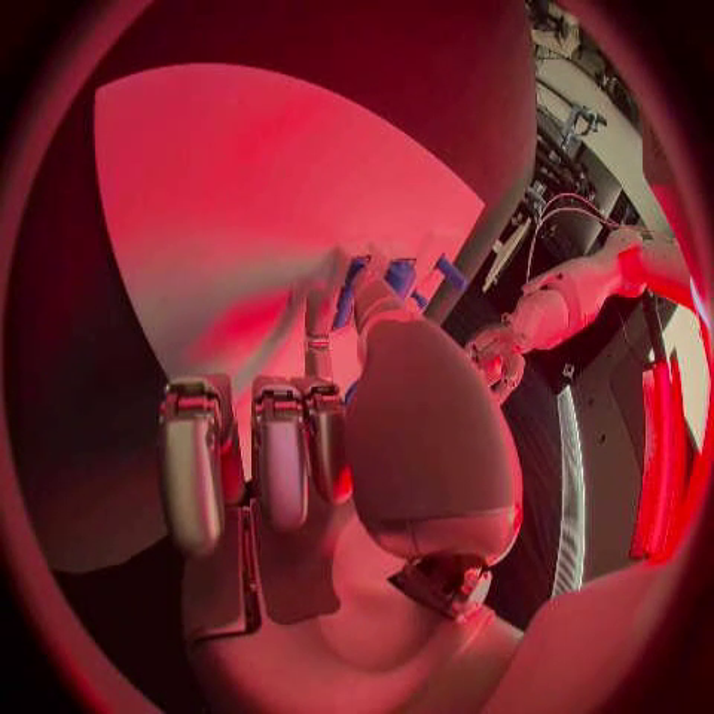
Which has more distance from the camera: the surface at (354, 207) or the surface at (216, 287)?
The surface at (354, 207), by depth.
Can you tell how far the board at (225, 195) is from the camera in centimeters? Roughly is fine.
Maybe 6 centimetres.
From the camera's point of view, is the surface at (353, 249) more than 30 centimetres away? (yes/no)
no
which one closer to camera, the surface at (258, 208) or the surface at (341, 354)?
The surface at (258, 208) is nearer the lens.
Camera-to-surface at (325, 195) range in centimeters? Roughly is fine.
The depth is 9 centimetres.
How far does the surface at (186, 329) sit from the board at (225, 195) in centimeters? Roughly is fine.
Around 6 centimetres, point to point.
